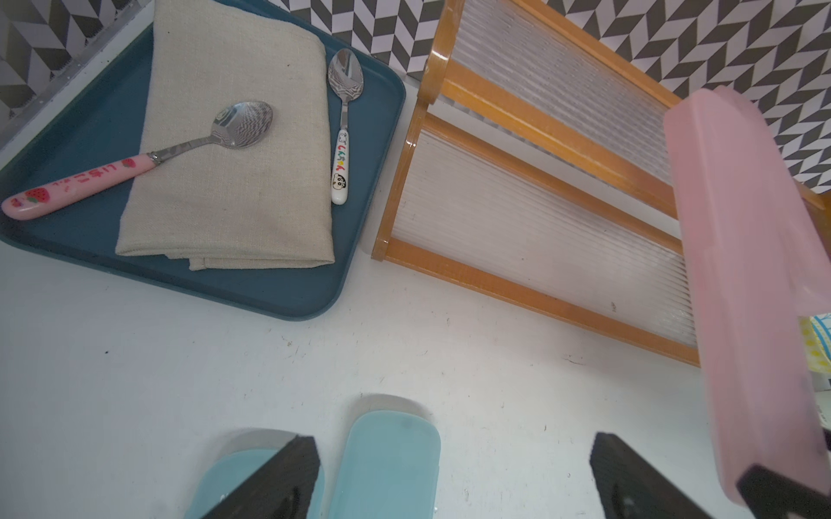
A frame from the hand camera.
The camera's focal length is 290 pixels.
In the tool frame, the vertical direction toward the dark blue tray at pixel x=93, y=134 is up.
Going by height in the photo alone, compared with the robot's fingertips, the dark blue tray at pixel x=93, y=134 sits higher.
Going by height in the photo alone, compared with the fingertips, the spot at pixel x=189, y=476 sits lower.
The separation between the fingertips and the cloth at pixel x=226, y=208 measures 26 centimeters.
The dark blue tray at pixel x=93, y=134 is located 38 centimeters from the end effector's fingertips.
